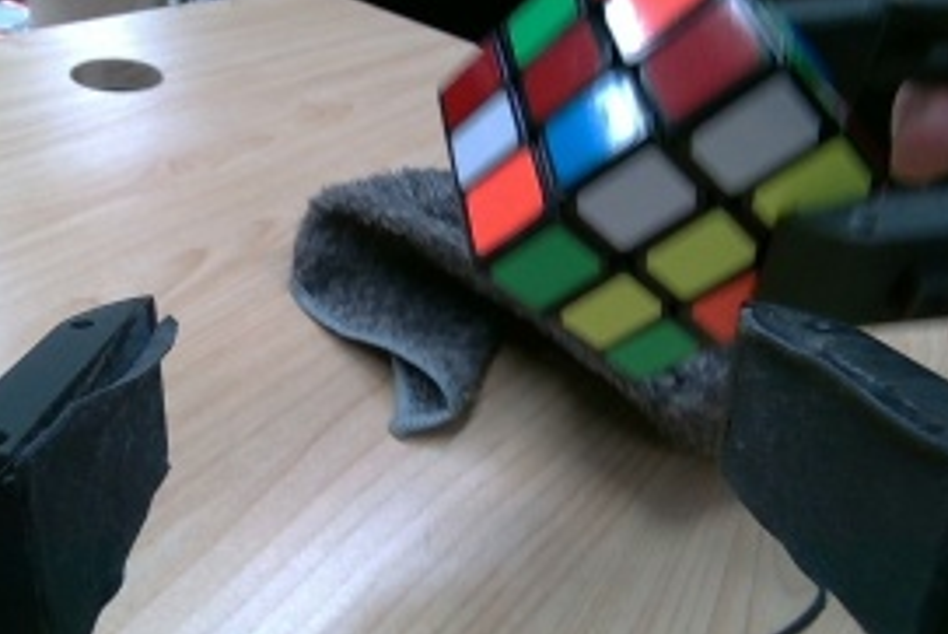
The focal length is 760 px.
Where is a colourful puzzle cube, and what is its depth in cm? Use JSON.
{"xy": [648, 134], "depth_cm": 11.7}
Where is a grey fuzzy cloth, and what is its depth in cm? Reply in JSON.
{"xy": [390, 288], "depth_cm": 27.1}
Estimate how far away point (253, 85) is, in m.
0.431
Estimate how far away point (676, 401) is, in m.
0.216
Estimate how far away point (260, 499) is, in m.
0.204
